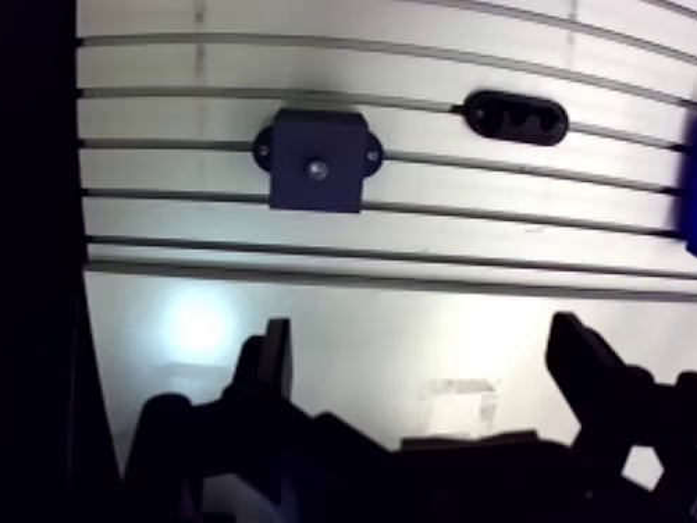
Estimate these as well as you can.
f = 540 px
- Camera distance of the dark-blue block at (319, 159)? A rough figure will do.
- Depth: 42 centimetres.
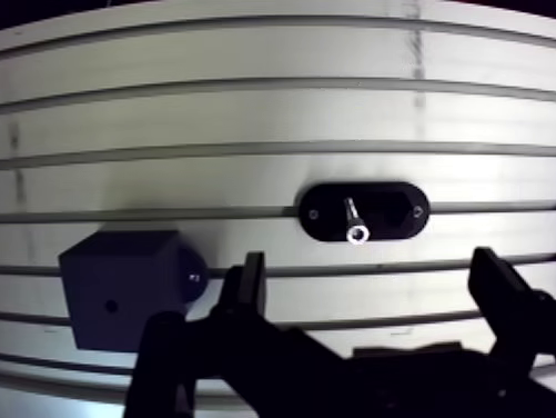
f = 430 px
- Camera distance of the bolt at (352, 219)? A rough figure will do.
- Depth: 29 centimetres.
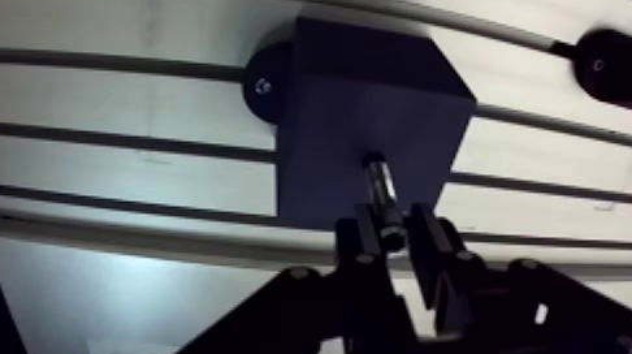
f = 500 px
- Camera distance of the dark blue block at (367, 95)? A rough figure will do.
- Depth: 20 centimetres.
